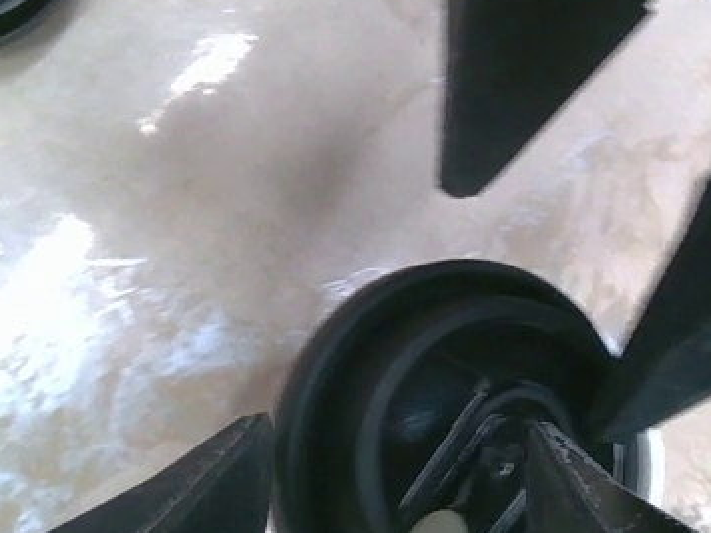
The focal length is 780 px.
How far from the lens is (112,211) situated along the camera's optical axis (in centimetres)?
24.6

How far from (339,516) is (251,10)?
184 mm

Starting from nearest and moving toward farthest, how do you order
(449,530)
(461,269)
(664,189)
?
(449,530) < (461,269) < (664,189)

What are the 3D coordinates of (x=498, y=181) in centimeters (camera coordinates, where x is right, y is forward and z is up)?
(5.5, 29.4, 3.2)

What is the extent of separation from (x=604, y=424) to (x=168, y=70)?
17.8 cm

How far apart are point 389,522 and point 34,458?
13.2 cm

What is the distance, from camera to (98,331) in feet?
0.786

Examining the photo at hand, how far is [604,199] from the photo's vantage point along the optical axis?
1.016 feet

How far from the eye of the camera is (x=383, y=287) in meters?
0.158

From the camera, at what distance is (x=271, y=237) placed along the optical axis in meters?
0.261

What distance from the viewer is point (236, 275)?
0.256 metres

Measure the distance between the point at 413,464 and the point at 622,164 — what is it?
213 mm

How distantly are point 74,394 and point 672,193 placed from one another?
0.802 feet

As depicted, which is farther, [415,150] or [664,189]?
[664,189]

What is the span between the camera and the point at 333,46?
277 millimetres

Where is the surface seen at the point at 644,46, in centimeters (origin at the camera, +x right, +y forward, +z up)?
(12.4, 32.7, 9.5)

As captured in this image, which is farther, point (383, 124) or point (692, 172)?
point (692, 172)

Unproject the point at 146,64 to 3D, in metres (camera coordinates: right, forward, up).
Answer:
(-0.065, 0.255, 0.063)

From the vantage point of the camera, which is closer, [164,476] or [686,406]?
[164,476]

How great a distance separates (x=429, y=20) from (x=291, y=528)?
0.676 feet

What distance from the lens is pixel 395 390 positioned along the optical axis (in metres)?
0.145

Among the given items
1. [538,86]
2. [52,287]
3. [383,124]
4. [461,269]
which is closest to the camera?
[461,269]

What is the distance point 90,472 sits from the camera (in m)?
0.233
